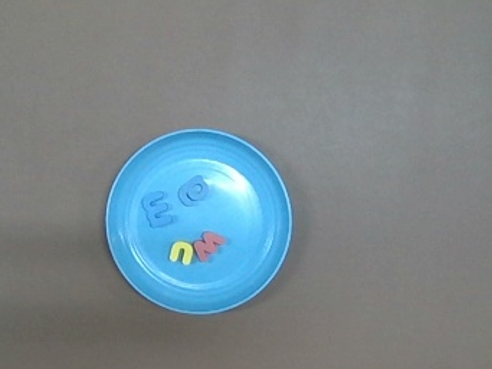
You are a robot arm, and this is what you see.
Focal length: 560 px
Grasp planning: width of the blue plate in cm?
19.6
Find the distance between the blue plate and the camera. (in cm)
60.5
